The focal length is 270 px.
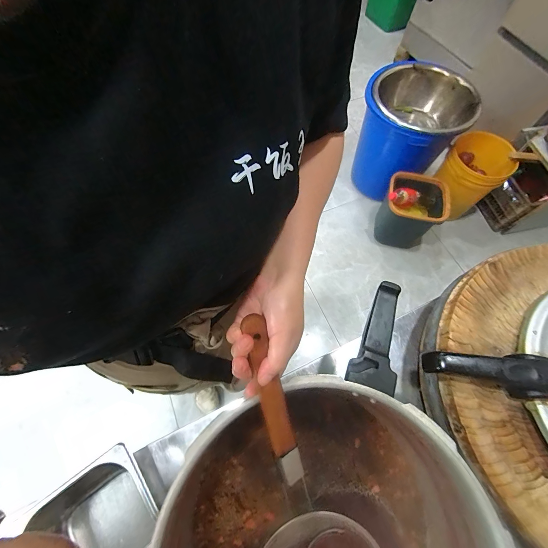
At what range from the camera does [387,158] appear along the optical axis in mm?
1289

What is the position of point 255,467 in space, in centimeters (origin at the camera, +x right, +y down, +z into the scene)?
(-2.6, 28.0, 39.7)

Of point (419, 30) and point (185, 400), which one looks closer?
point (185, 400)

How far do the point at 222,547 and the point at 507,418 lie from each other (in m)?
0.422

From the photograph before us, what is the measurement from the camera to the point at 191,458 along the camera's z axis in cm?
27.9

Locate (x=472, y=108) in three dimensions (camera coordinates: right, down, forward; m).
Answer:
(0.808, -0.676, 1.118)

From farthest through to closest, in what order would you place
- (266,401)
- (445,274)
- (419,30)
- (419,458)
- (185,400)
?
(419,30) → (445,274) → (185,400) → (419,458) → (266,401)

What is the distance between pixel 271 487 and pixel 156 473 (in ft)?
0.639

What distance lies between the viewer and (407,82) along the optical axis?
1196mm

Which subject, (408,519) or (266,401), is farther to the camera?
(408,519)

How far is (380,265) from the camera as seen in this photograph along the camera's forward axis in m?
1.396

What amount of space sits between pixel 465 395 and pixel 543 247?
0.294m

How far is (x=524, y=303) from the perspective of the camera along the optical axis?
43.3 cm

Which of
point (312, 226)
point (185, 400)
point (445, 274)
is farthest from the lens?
point (445, 274)

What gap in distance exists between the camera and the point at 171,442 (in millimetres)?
466

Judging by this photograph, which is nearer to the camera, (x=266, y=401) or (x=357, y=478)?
(x=266, y=401)

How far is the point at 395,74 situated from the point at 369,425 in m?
1.430

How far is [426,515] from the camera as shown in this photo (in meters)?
0.364

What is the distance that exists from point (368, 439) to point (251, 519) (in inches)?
7.75

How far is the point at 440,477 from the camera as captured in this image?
1.068 ft

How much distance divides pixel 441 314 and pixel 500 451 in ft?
0.627

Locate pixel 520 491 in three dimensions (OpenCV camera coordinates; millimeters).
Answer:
(309, 272, 344)

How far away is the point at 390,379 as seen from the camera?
0.323 meters
